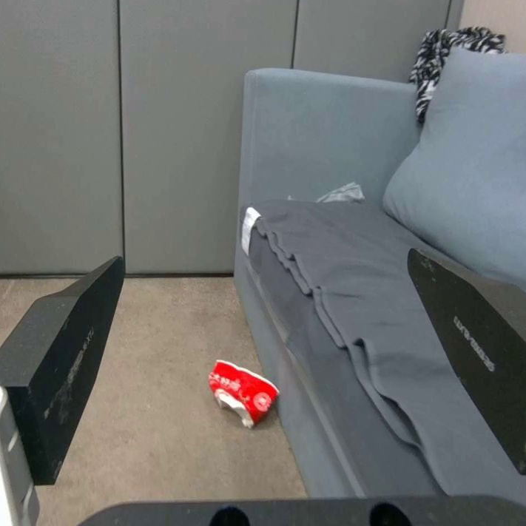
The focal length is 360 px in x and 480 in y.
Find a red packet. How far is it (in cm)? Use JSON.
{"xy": [243, 393], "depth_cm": 85.3}
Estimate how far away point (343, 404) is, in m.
0.457
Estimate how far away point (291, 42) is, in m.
1.144
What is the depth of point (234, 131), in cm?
122.6
